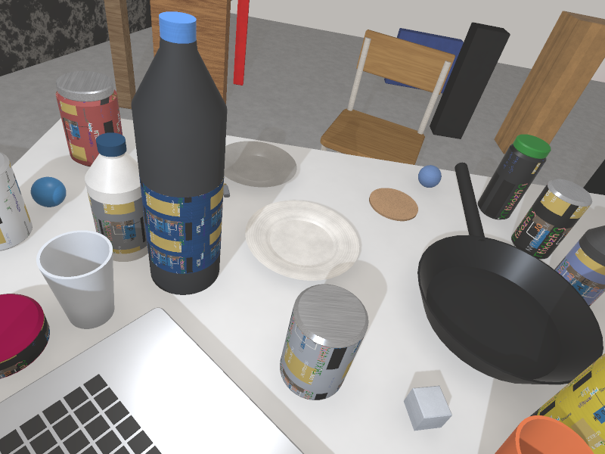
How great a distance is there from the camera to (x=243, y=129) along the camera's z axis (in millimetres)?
2733

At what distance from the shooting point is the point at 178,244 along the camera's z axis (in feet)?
1.49

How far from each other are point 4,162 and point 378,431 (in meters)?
0.52

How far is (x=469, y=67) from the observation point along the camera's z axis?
9.196 ft

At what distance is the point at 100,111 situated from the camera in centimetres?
61.3

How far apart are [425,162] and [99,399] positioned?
2.69m

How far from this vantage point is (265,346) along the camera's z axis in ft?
1.57

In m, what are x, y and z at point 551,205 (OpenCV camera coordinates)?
(0.378, -0.033, 0.624)

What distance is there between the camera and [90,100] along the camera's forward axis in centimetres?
59.8

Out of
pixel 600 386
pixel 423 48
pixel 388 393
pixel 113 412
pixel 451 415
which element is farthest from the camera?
pixel 423 48

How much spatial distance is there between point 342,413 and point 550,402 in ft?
0.69

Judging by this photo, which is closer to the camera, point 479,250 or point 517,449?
point 517,449

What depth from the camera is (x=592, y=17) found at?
2622 mm

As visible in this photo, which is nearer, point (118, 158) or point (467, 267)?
point (118, 158)

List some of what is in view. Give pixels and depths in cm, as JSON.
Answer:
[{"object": "bottle", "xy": [117, 198], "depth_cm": 47.0}, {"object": "jar", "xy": [87, 112], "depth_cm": 60.5}]

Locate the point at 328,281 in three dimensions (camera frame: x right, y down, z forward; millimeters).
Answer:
(36, 76, 570)

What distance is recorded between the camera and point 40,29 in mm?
2857

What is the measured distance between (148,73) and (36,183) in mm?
314
